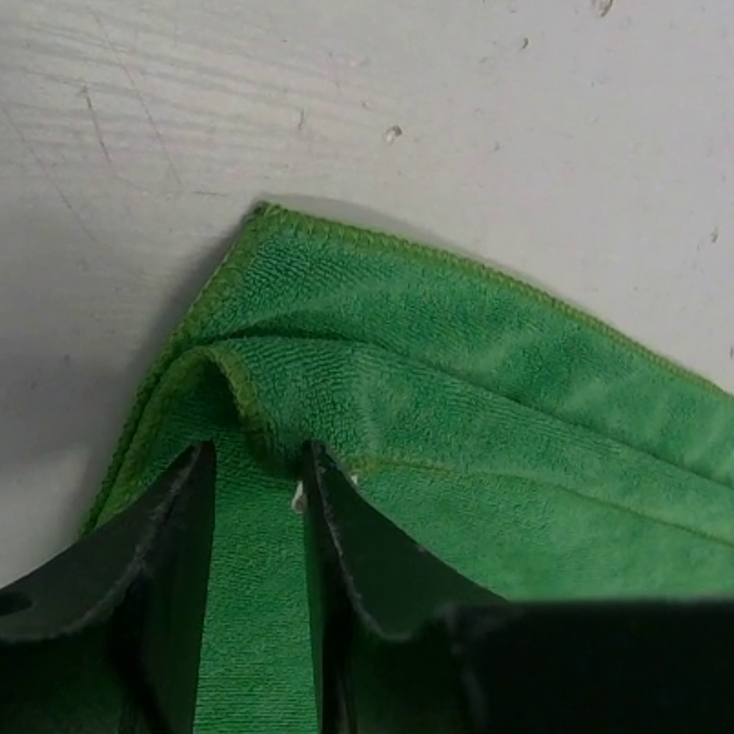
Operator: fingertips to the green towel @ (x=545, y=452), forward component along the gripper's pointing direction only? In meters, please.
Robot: around 0.035 meters
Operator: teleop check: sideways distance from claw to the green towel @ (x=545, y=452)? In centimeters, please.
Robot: 8.3 centimeters right
